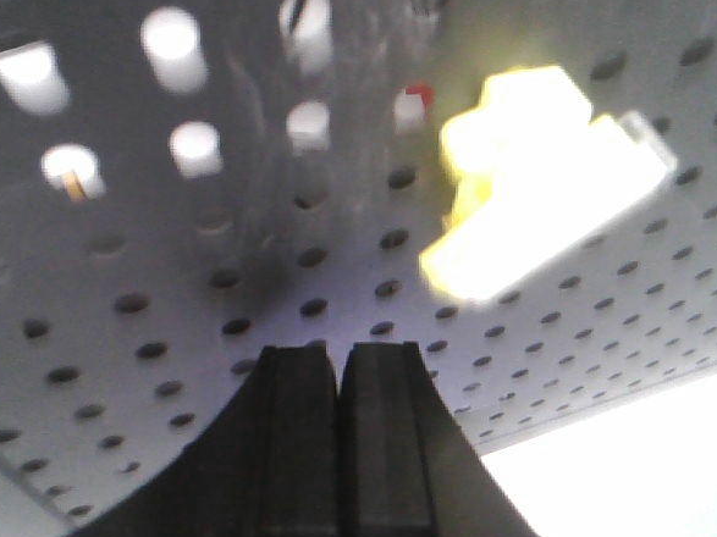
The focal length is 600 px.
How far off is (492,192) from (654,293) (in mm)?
104

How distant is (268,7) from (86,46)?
2.1cm

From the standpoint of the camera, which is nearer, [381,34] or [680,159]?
[381,34]

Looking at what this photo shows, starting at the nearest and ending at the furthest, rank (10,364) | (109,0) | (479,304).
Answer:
(109,0) → (10,364) → (479,304)

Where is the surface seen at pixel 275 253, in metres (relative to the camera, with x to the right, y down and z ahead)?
(-0.015, -0.003, 0.107)

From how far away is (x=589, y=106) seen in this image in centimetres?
10.0

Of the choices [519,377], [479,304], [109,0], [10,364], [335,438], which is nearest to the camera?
[109,0]

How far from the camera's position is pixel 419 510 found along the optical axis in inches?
2.80

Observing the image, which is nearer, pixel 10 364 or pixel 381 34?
pixel 381 34

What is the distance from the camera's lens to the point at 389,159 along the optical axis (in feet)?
0.319

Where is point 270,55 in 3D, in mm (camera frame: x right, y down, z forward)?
(-11, -27, 75)

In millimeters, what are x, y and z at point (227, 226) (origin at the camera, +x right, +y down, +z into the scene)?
(-21, -7, 97)

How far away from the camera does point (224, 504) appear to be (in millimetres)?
69

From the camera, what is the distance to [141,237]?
93 mm

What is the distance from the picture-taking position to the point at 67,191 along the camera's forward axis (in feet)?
0.267

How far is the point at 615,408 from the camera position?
9.67 inches

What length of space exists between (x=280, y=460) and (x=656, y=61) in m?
0.086

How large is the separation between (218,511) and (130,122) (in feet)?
0.159

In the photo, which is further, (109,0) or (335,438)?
(335,438)

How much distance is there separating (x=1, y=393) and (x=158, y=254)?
46 millimetres

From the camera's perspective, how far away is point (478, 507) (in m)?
0.072

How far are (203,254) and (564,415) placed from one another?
0.176 metres

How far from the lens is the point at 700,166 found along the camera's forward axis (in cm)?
13.1
